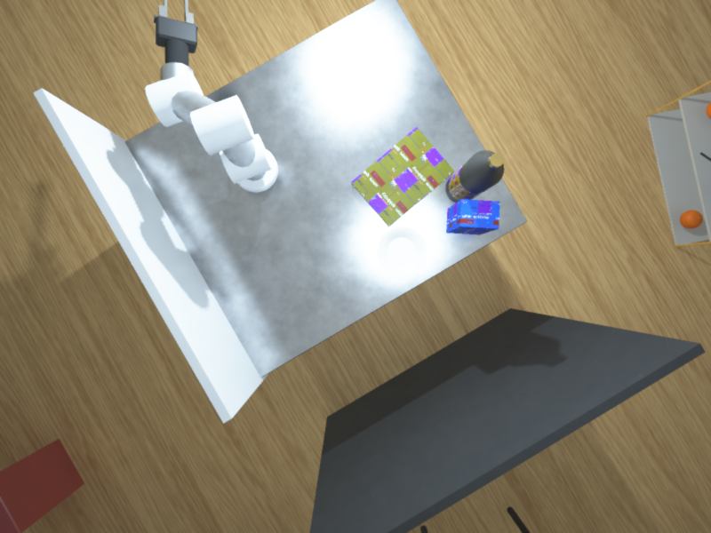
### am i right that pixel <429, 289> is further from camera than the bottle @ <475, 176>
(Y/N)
Y

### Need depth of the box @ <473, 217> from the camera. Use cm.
~111 centimeters

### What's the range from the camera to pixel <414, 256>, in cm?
~126 centimeters

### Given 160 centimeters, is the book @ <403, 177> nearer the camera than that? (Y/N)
Y

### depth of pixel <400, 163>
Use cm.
~125 centimeters

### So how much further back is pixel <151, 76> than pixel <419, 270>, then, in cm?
~66 centimeters

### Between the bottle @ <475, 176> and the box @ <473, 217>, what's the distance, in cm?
~12 centimeters

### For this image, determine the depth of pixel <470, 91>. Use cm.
~193 centimeters

